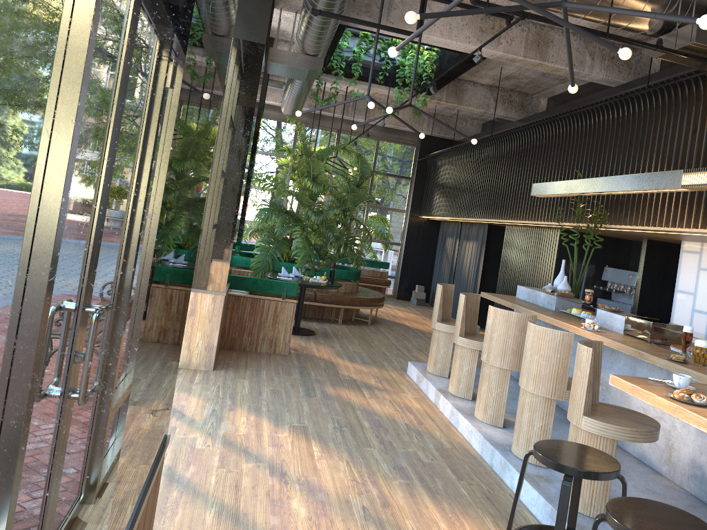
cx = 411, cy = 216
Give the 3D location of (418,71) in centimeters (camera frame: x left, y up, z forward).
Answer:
(-10, 237, 1003)

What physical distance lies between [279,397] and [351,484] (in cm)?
178

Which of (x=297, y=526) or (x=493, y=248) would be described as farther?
(x=493, y=248)

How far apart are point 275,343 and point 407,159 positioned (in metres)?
8.44

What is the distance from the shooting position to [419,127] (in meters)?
14.1

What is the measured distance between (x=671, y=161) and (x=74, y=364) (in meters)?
5.84

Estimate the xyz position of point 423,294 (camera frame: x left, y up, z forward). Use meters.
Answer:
(-0.27, -1.81, 14.16)

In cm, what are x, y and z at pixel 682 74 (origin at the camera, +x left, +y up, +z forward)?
(-254, 133, 575)

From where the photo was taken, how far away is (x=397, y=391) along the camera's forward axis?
6.31 meters

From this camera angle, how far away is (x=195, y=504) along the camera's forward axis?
334 cm

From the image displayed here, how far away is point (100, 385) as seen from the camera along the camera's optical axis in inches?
48.3

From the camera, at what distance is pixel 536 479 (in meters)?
4.07

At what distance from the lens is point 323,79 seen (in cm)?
1033

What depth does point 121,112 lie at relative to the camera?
1231 millimetres

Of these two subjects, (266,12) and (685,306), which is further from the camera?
(685,306)

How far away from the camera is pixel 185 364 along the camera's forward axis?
19.6 feet

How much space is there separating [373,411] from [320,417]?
0.58m

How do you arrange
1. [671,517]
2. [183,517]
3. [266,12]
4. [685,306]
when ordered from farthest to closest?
1. [685,306]
2. [266,12]
3. [183,517]
4. [671,517]

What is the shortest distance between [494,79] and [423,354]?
4.88 m

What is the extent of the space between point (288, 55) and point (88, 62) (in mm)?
6129

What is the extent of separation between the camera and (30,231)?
1195 mm

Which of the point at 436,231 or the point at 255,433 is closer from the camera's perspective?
the point at 255,433

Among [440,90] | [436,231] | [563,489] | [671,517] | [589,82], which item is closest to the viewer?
[671,517]
